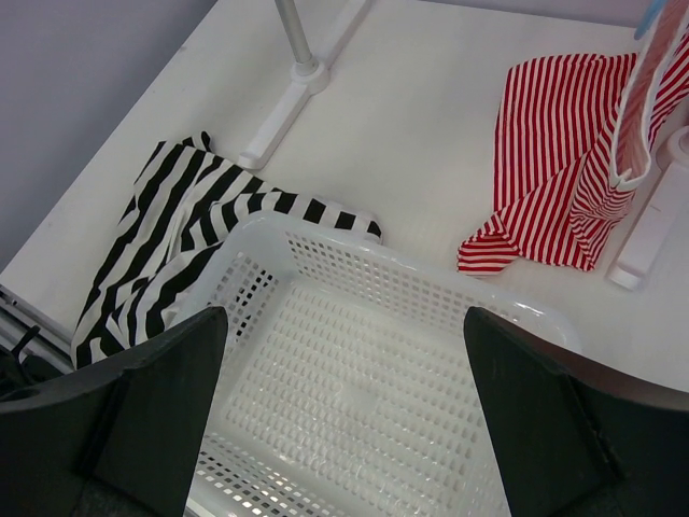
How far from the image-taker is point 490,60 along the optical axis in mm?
592

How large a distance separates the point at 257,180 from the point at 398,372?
328mm

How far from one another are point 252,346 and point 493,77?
481 mm

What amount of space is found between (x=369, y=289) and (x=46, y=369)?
0.43 meters

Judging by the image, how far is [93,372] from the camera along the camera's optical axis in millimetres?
89

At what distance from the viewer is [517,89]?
0.54m

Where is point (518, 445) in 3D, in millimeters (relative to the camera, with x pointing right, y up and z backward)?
(43, -46, -105)

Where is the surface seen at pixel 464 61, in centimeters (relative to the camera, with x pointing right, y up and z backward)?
(16.6, 28.9, -60.2)

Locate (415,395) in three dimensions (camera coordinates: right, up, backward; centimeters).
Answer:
(6.9, -13.7, -43.6)

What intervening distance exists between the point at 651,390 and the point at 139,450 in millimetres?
102

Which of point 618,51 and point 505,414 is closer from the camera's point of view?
point 505,414

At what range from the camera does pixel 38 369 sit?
1.733 ft

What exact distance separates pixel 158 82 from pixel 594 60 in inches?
27.08

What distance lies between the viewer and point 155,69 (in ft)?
2.60

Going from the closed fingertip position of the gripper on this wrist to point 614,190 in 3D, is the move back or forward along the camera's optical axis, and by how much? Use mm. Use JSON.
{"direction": "forward", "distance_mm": 136}

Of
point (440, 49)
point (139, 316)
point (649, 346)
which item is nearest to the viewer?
point (649, 346)

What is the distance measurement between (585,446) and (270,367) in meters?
0.44

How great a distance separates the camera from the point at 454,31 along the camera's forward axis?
0.63 metres

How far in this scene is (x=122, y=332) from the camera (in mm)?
487

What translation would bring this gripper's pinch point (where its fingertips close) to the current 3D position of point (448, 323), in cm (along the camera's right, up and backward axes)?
(10.2, -4.2, -27.5)

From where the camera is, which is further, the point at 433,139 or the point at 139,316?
the point at 433,139

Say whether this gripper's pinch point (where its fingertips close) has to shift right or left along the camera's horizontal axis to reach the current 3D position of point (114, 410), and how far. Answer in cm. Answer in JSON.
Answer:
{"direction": "left", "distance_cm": 4.3}

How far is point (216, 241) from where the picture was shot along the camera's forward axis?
56.5 centimetres

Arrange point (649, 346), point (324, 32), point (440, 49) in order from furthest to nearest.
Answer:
point (324, 32) → point (440, 49) → point (649, 346)

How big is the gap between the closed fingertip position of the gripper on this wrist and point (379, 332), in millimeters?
330

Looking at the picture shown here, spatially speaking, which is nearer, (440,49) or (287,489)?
(287,489)

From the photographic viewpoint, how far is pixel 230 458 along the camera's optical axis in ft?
1.46
